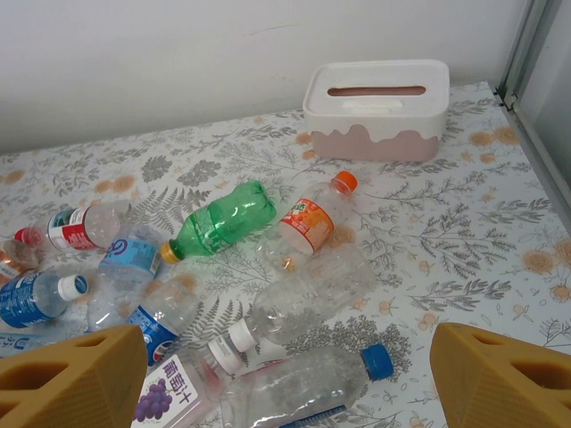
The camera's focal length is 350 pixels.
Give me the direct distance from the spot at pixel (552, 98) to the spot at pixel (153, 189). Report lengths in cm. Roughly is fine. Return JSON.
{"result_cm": 66}

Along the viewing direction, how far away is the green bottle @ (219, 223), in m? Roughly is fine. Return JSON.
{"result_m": 0.44}

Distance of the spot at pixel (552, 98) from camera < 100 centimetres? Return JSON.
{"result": true}

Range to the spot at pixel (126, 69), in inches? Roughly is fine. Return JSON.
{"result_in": 25}

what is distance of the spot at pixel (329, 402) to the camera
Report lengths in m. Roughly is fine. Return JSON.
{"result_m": 0.31}

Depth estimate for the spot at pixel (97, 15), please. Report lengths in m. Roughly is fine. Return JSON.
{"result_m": 0.55}

